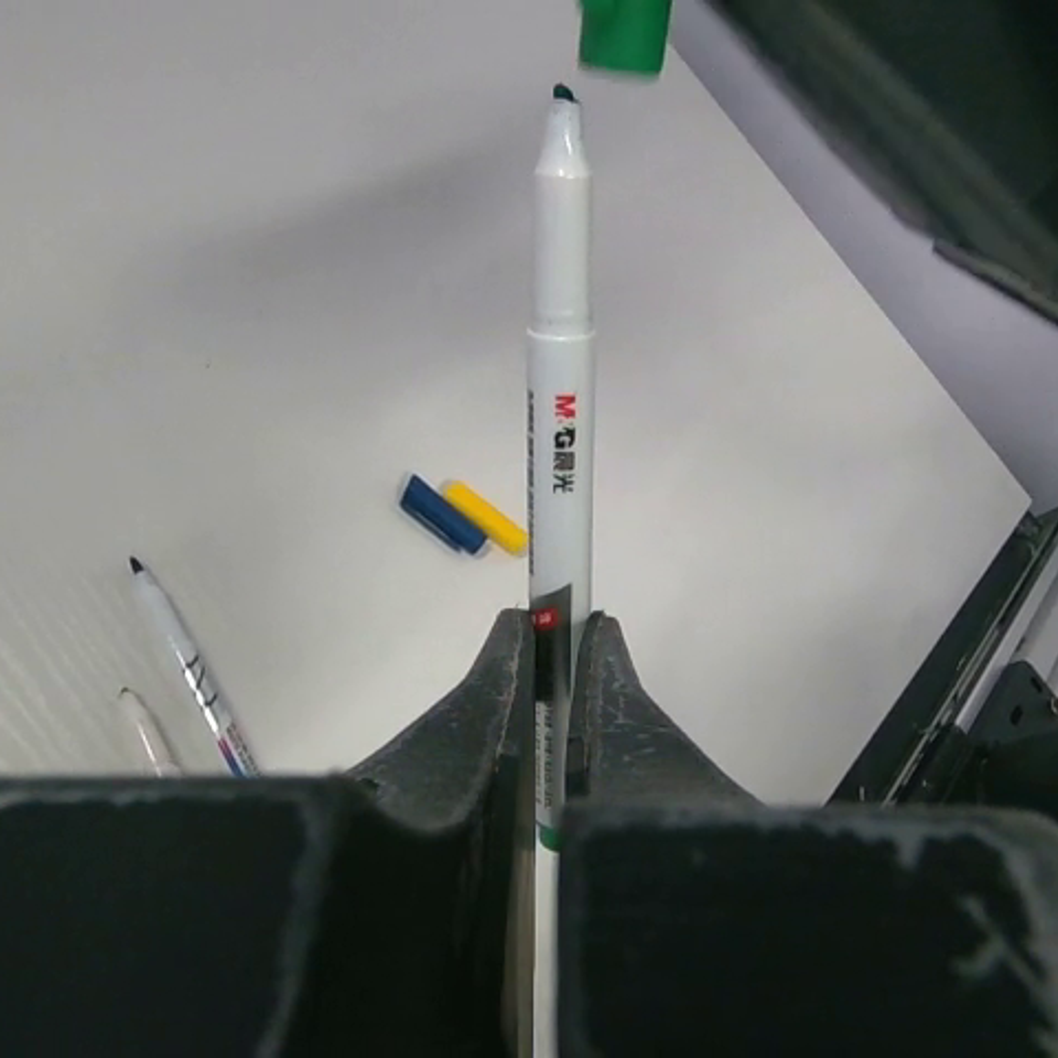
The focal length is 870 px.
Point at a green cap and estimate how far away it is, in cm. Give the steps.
Pixel: (622, 34)
Edges: (578, 40), (666, 40)
Apparent span = 666 - 578 = 88 px
True span: about 1.1 cm
Depth = focal length * true span / apparent span = 870 * 1.1 / 88 = 10.9 cm
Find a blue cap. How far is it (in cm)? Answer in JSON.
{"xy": [426, 508], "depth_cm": 36.1}
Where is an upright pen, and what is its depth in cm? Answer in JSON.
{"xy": [558, 397], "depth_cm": 12.2}
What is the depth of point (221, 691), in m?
0.297
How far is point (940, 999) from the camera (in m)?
0.030
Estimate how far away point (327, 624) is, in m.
0.326
